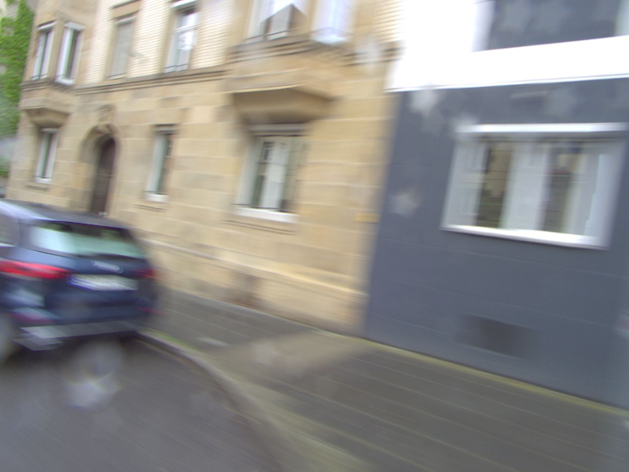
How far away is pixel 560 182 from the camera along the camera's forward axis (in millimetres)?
8854

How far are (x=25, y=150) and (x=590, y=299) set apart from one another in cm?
1799

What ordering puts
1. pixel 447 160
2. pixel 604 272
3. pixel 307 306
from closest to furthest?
pixel 604 272
pixel 447 160
pixel 307 306

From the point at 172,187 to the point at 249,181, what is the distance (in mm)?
2294

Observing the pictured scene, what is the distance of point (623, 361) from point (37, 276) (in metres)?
6.38

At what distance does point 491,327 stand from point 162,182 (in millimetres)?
9930

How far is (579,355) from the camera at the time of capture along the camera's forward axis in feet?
15.9

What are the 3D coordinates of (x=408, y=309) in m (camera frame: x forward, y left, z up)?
(6.15, -1.48, -1.10)

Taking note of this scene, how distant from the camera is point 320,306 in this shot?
7002 mm

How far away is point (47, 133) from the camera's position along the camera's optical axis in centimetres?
1467

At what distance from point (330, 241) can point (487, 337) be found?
9.82 feet

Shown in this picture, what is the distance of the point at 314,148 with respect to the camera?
25.0 ft

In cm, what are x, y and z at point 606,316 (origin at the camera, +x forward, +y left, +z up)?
(473, -359, -95)

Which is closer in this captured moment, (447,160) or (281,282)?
(447,160)

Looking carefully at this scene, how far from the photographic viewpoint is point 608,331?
15.4 feet

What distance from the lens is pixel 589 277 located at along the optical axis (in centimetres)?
487

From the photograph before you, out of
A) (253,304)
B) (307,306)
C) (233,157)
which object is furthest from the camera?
(233,157)

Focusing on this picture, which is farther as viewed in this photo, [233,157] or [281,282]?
[233,157]

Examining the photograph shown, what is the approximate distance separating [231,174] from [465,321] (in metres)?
5.72

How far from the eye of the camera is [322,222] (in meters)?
7.29

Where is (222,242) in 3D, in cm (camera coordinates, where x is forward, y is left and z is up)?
(871, 199, -14)

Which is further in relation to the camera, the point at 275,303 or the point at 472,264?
the point at 275,303

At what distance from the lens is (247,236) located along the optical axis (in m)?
8.31
